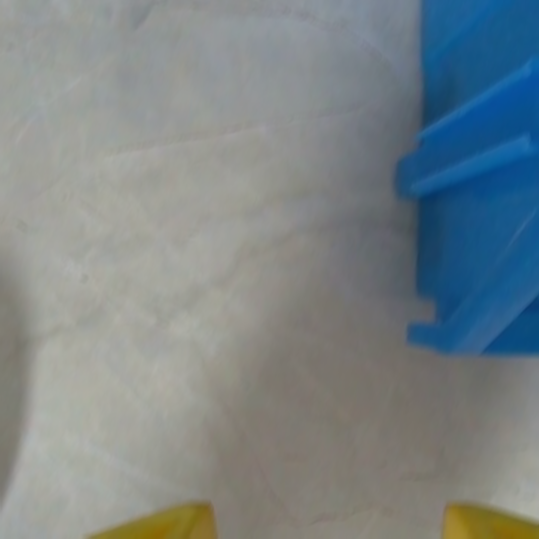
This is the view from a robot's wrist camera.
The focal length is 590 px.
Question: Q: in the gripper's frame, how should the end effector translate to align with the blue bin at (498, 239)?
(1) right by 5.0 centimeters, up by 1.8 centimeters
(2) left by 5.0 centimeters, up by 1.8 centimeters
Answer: 1

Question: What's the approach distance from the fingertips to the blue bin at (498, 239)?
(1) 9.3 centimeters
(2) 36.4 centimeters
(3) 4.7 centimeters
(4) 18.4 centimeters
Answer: 1

